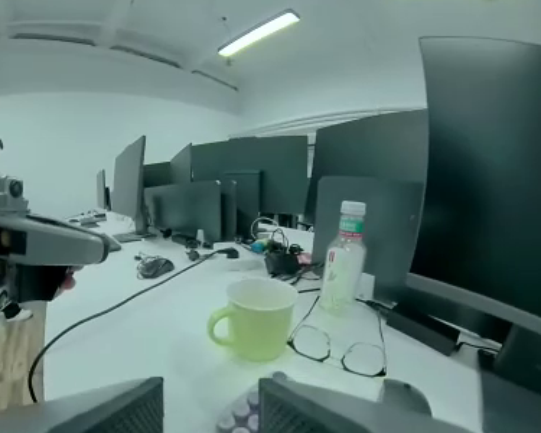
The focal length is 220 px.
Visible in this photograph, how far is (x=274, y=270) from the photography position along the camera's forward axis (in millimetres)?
538

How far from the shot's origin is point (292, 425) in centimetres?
6.5

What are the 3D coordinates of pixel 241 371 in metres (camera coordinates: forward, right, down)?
(0.224, -0.028, 0.190)

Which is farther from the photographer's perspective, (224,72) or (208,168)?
(224,72)

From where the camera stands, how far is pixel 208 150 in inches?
39.63

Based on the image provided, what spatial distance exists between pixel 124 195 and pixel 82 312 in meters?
0.75

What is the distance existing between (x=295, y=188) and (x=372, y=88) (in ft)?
9.56

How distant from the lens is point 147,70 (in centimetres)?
308.6

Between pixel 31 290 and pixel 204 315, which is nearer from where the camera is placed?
pixel 31 290

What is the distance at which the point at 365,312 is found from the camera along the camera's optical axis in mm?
397

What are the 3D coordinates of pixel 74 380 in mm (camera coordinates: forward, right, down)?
(143, -231, 192)

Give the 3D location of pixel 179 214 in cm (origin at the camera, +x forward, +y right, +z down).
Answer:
(96.5, -42.0, -2.1)

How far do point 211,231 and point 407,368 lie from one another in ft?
2.44

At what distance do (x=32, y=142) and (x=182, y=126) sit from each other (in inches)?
92.87

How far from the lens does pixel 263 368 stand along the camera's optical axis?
0.763ft

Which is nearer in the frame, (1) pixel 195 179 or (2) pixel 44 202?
(1) pixel 195 179

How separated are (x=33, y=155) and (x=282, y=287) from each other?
138.11 inches

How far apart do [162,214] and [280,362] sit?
3.438 feet

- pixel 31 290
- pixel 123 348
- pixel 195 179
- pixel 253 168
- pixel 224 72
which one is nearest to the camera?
pixel 31 290

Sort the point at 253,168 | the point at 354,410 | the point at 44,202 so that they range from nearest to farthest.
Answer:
the point at 354,410 < the point at 253,168 < the point at 44,202

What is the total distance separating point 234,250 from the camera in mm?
599

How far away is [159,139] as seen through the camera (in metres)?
3.24

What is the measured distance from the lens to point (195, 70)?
374.6 cm
